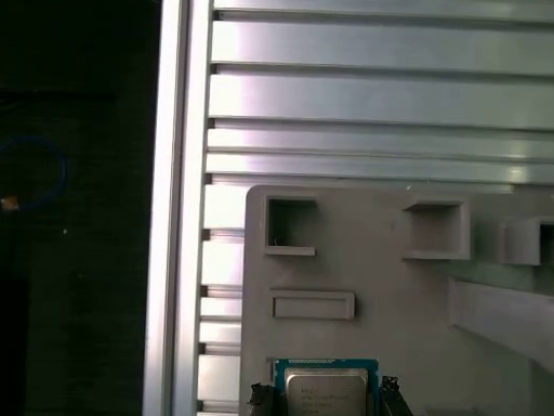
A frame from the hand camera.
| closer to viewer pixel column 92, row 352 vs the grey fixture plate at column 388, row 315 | the grey fixture plate at column 388, row 315 |
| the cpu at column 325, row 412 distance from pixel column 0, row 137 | 53.0 inches |
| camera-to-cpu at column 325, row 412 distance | 5.7 inches |
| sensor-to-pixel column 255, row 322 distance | 11.4 inches |
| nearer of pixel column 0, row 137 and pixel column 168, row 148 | pixel column 168, row 148 |
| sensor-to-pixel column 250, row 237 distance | 11.7 inches |
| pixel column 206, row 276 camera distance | 12.0 inches |
